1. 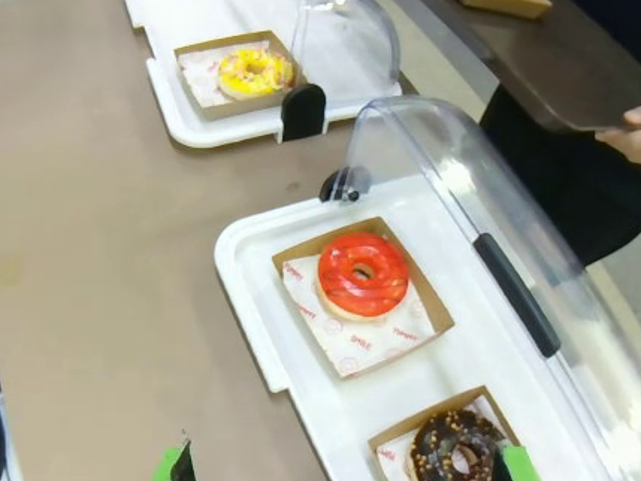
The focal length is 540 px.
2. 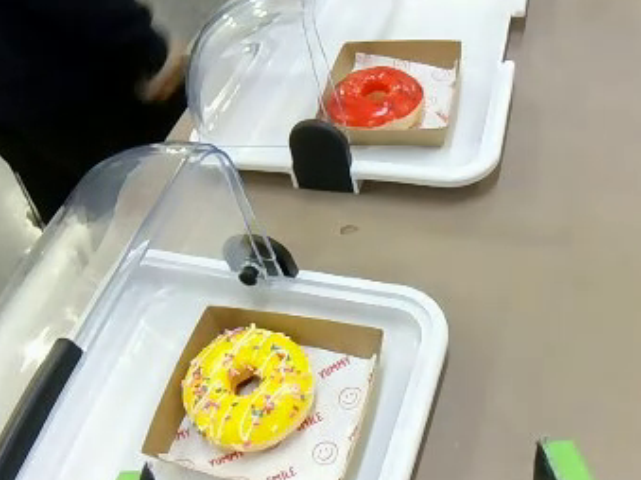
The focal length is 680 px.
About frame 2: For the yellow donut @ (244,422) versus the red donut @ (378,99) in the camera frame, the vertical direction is down.
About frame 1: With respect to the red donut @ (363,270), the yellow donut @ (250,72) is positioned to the left in the frame.
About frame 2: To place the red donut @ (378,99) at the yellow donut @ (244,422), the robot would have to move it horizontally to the left in the image.
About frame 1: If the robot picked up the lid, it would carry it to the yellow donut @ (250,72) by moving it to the left in the frame.
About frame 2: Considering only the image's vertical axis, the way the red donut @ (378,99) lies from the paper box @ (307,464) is up.
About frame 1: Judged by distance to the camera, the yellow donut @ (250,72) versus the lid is farther.
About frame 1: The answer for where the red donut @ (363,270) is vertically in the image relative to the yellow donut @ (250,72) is down.
